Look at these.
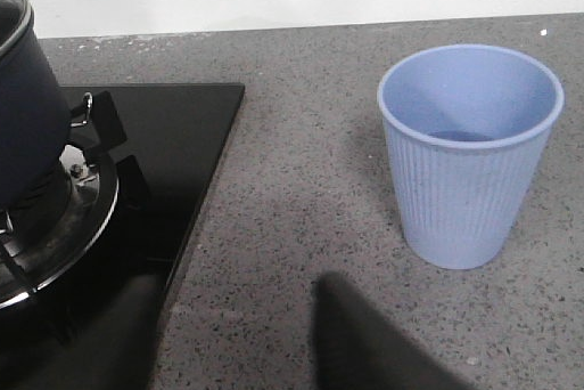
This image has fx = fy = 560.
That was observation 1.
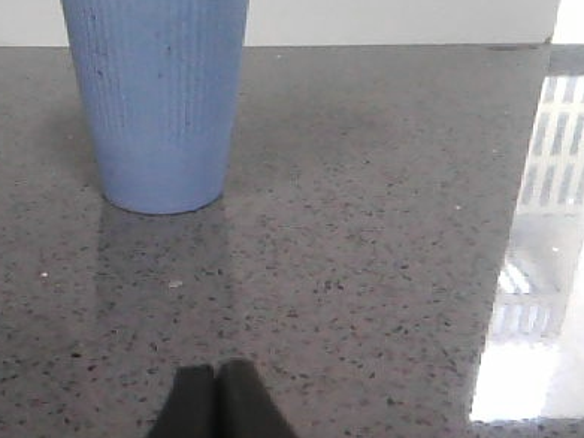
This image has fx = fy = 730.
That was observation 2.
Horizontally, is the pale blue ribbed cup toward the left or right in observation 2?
left
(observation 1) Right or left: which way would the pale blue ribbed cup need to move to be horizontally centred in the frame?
left
